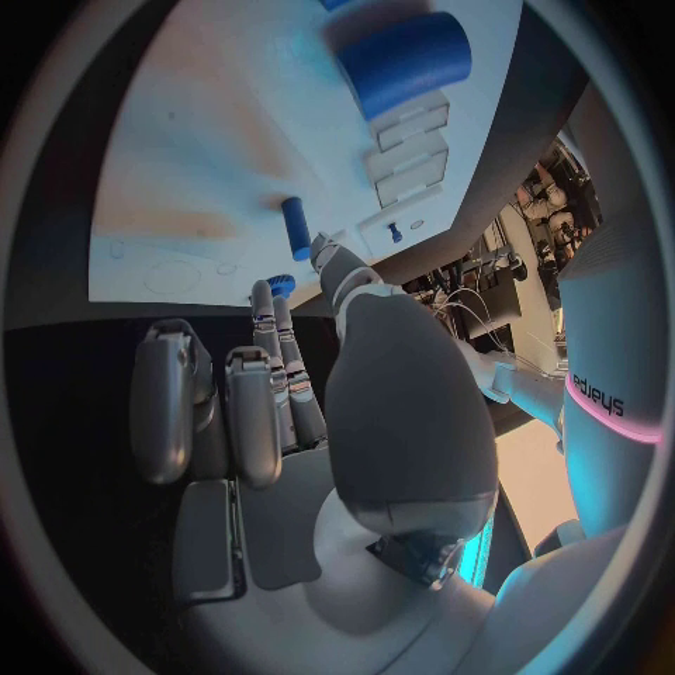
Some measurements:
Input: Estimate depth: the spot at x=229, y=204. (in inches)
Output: 4.6in.
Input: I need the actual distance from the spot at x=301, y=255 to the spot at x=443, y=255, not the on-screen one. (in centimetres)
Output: 54.8cm.
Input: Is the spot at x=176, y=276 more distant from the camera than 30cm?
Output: No.
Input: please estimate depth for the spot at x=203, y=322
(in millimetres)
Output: 306mm.
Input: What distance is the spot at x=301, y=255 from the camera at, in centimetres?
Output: 13.1cm.
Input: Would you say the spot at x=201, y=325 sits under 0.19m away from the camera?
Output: No.
